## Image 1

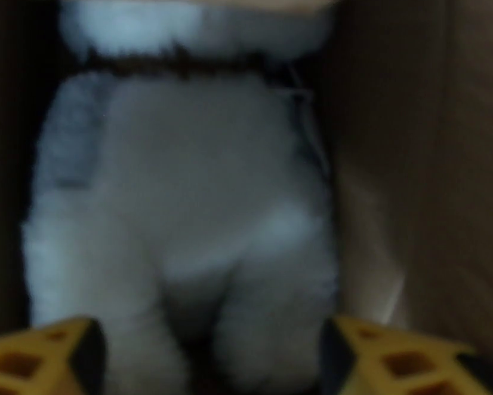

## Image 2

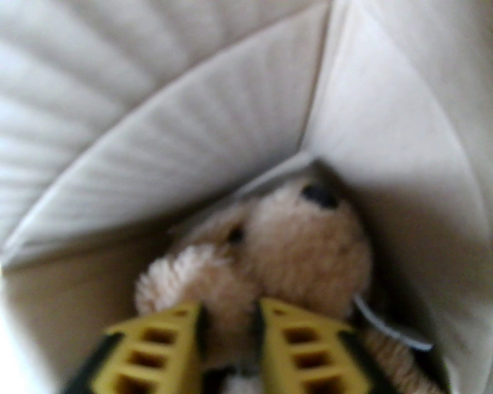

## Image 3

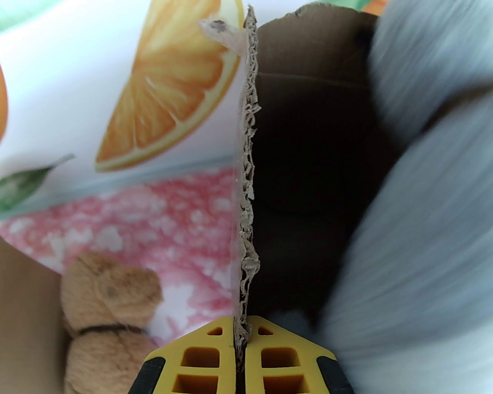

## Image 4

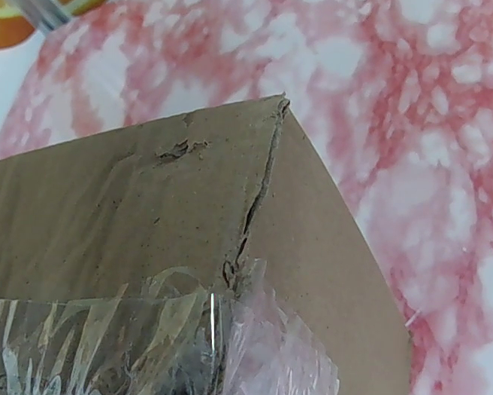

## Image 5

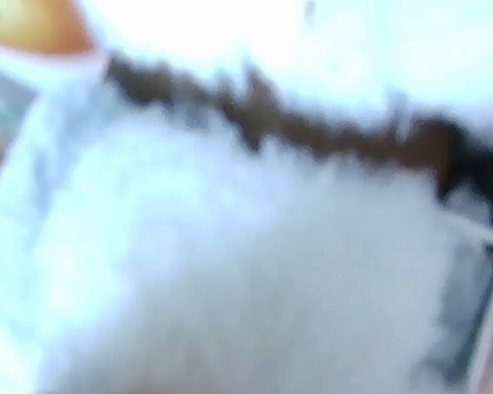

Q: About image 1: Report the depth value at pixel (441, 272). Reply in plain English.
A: The depth is 9.1cm.
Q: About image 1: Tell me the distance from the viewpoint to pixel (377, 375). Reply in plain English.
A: Roughly 6.8cm from the viewpoint.
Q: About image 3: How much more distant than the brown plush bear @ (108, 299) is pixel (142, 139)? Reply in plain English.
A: Pixel (142, 139) sits 14.6cm further back.
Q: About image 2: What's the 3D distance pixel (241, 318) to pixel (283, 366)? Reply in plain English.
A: 4.8cm or so.
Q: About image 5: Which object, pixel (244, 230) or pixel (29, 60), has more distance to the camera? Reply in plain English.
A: I'd go with pixel (29, 60).
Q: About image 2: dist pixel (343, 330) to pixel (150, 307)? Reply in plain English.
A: Somewhere around 9.0cm.
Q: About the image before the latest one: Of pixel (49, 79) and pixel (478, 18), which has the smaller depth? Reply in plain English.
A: Going with pixel (478, 18).
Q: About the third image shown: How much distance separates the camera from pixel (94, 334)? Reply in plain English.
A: Its depth is about 19.5cm.
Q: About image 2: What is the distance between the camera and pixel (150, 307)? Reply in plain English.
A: The camera is 11.0cm from pixel (150, 307).
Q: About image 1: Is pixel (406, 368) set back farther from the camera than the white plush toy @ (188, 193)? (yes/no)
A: No.
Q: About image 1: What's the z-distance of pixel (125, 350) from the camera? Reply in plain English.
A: Maybe 11.5cm.
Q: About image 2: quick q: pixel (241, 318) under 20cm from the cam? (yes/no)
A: Yes.
